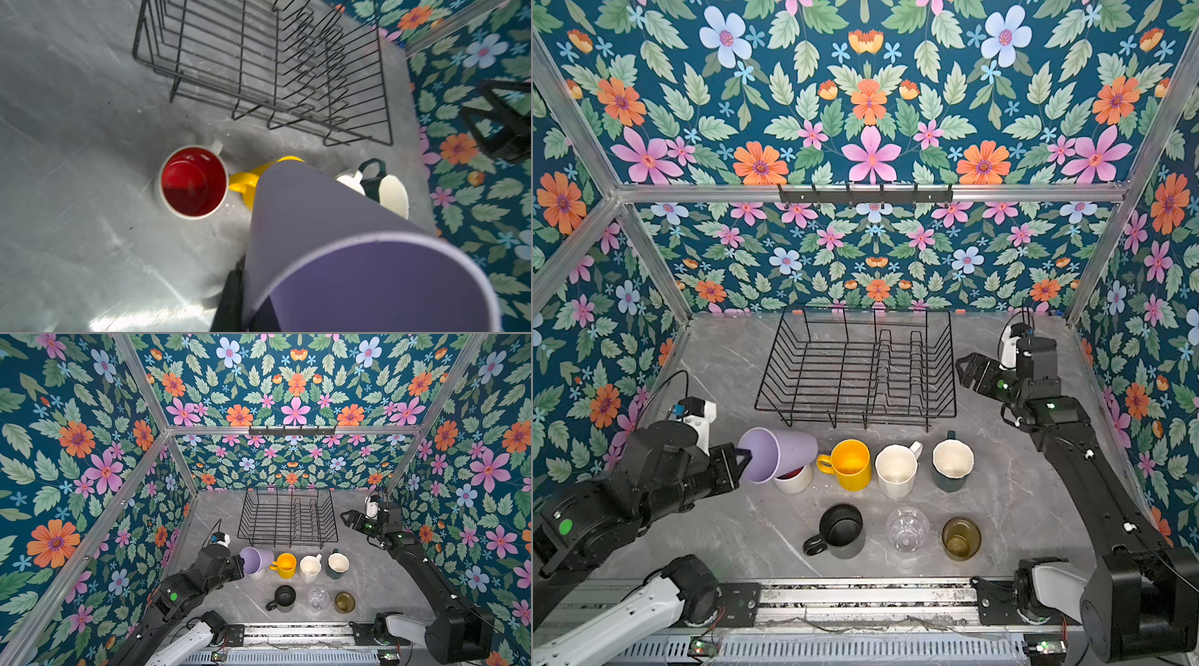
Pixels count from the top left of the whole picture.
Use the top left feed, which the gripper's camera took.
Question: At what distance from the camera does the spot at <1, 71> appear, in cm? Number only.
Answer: 23.2

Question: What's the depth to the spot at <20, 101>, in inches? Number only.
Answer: 9.3

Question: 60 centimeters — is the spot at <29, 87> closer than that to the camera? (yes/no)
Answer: yes

